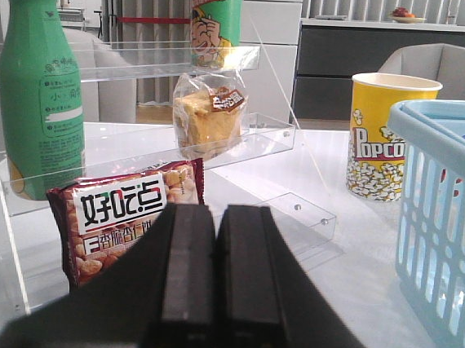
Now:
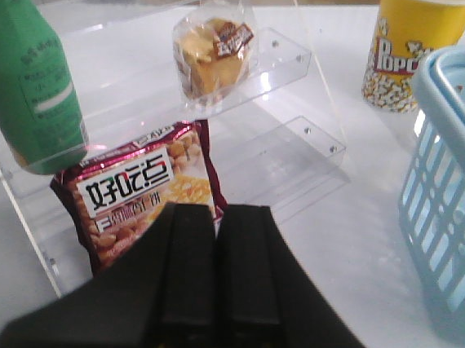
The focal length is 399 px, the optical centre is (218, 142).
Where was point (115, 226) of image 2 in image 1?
[103, 251]
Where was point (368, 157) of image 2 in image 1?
[359, 234]
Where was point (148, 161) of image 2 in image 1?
[144, 184]
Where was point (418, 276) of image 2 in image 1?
[429, 336]
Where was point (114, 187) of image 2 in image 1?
[108, 204]
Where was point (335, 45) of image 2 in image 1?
[316, 153]
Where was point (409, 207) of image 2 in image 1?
[408, 262]
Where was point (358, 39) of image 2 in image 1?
[336, 151]
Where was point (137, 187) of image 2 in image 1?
[130, 210]
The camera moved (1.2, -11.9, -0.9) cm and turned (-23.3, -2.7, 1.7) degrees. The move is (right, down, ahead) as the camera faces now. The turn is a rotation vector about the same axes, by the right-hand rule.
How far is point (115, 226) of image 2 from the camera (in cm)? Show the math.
In image 1: (103, 251)
Lens distortion: small
Without the rotation = (103, 251) rotated by (23.3, 2.7, -1.7) degrees = (127, 88)
Shift in y = 88 - 226 = -138 px
Pixels from centre = 88 - 142 = -54 px
Depth = (focal length * move down - pixels from centre * move ahead) / shift = (399 * (-11.9) - (-54) * (-0.9)) / (-138) = (-4748.1 - 48.6) / (-138) = -4796.7 / (-138) = 34.8 cm
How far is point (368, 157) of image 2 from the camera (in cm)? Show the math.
In image 1: (359, 234)
Lens distortion: small
Without the rotation = (359, 234) rotated by (23.3, 2.7, -1.7) degrees = (380, 65)
Shift in y = 65 - 157 = -92 px
Pixels from centre = 65 - 142 = -77 px
Depth = (focal length * move down - pixels from centre * move ahead) / shift = (399 * (-11.9) - (-77) * (-0.9)) / (-92) = (-4748.1 - 69.3) / (-92) = -4817.4 / (-92) = 52.4 cm
